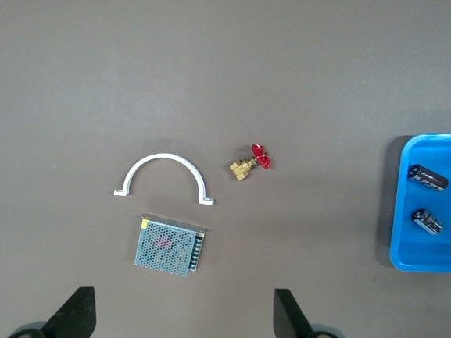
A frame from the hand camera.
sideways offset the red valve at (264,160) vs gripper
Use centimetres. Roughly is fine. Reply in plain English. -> Roughly 12 cm right.
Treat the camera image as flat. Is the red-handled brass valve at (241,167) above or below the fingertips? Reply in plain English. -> In the camera image, the red-handled brass valve at (241,167) is above the fingertips.
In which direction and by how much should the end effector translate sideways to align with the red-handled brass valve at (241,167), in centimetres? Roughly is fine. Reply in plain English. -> It comes to 8 cm right.
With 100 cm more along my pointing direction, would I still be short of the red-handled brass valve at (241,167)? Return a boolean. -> False
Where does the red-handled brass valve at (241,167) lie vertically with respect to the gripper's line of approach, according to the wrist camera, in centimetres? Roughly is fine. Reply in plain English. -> Roughly 7 cm up.
